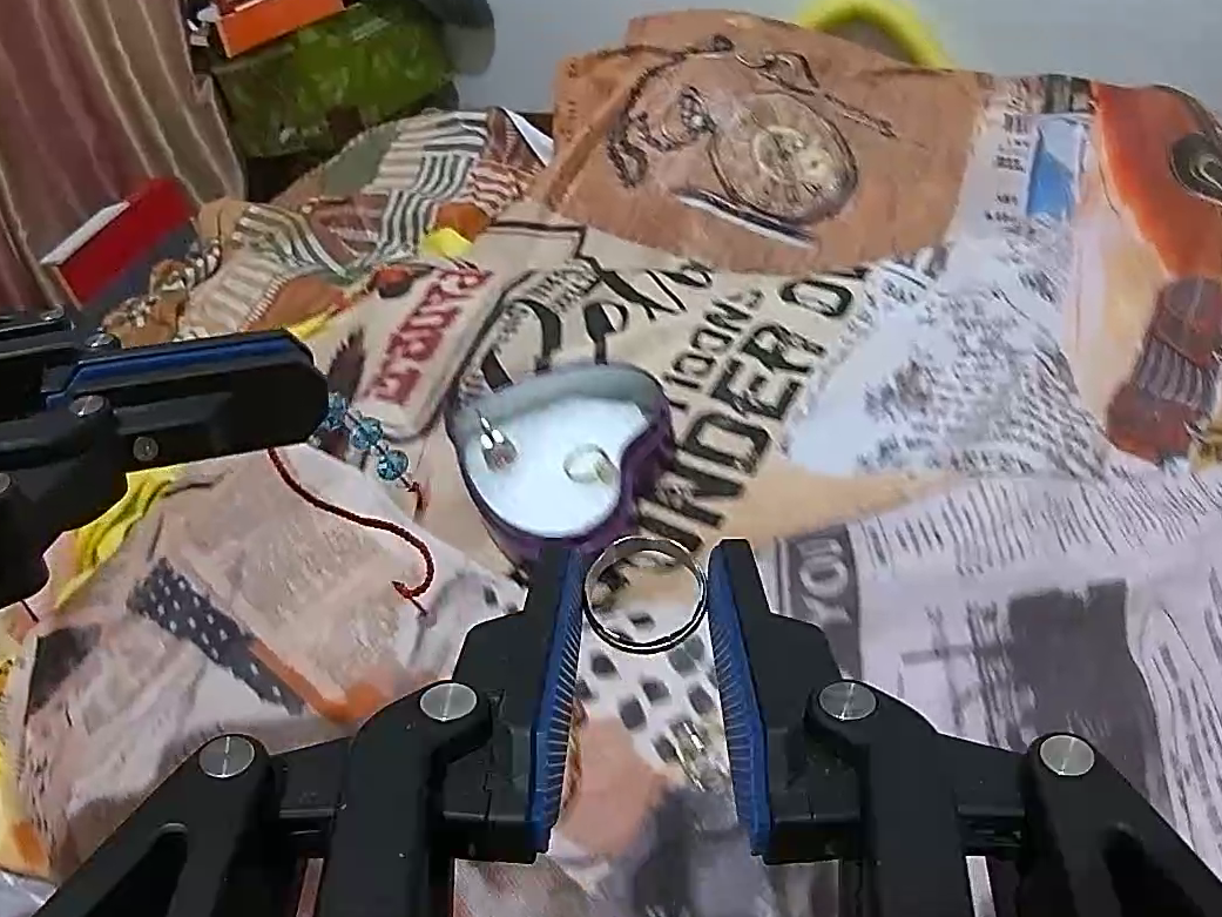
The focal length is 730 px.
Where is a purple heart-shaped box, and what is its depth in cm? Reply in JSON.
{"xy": [646, 450], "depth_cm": 31.8}
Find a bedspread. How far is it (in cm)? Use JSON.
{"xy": [1068, 550], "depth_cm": 23.9}
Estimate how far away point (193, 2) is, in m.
1.393
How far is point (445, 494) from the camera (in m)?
0.345
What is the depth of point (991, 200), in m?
0.578
